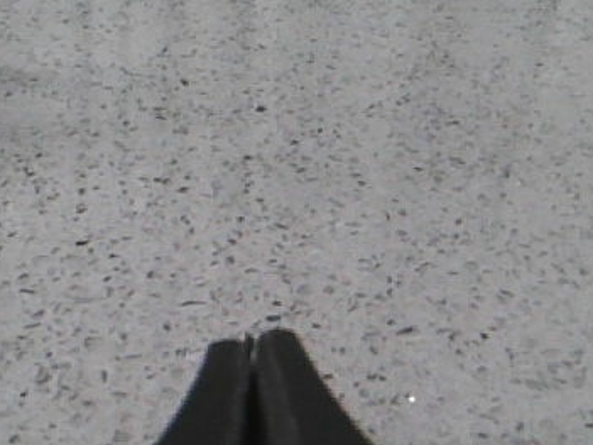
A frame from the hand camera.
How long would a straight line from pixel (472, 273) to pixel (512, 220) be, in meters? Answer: 0.023 m
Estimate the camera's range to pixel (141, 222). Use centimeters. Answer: 19.6 cm
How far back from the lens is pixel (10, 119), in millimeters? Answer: 226 mm
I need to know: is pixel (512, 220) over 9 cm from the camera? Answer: Yes
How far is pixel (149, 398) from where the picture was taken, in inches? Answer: 6.2 in
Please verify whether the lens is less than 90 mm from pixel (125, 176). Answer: No
